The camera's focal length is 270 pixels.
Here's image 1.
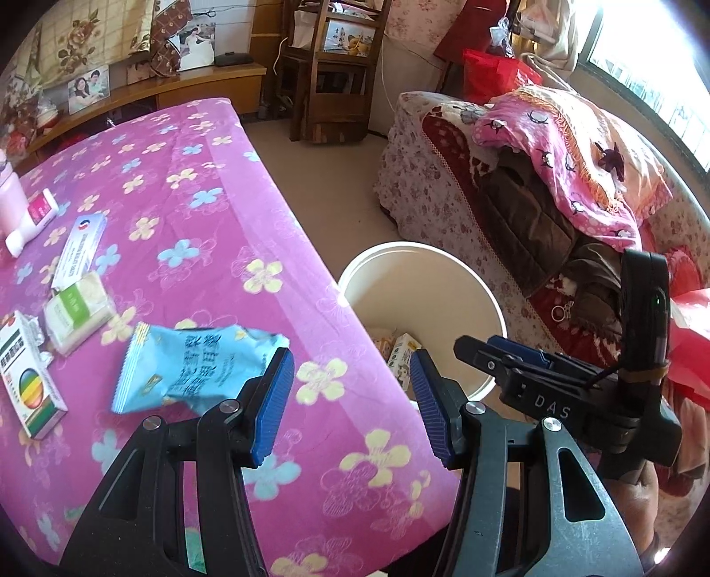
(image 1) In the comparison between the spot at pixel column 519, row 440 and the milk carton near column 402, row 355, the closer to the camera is the spot at pixel column 519, row 440.
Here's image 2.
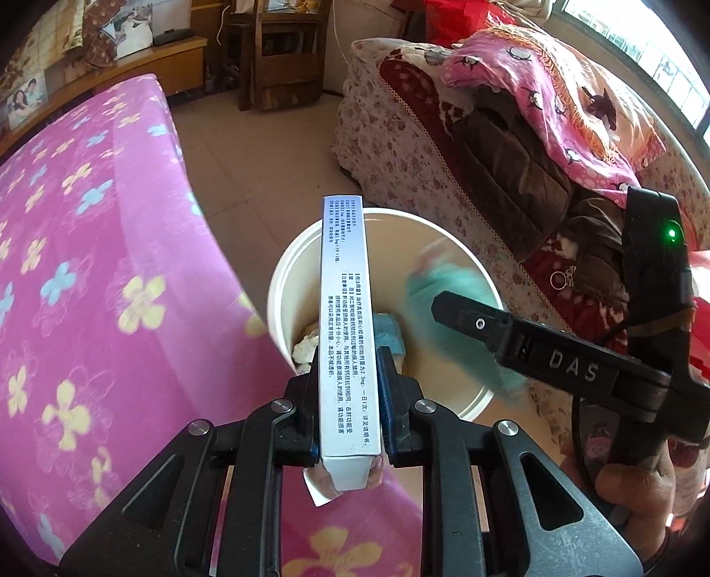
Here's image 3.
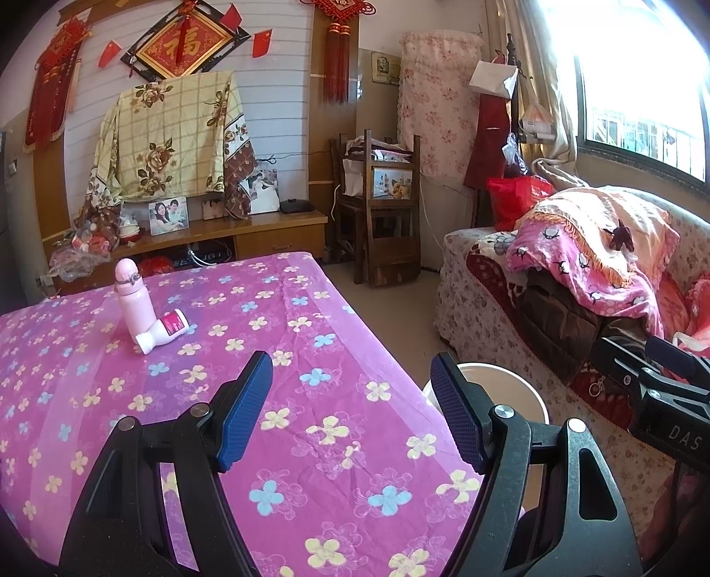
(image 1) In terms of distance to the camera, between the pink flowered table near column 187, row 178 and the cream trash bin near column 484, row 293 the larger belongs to the cream trash bin.
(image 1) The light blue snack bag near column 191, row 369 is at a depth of 159 mm.
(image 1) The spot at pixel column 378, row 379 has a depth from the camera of 204 mm.
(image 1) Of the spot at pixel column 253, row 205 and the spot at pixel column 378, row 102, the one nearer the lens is the spot at pixel column 253, row 205.
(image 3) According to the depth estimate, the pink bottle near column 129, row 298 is 373 mm from the camera.
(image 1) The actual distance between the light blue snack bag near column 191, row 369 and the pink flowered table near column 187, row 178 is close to 271 mm.
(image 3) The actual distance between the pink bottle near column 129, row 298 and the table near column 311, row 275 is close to 451 mm.
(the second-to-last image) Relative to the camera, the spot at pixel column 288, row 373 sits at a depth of 134 mm.
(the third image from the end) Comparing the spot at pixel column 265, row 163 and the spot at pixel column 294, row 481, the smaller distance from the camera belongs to the spot at pixel column 294, row 481.
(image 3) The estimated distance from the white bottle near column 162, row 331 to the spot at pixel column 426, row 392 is 499 mm.
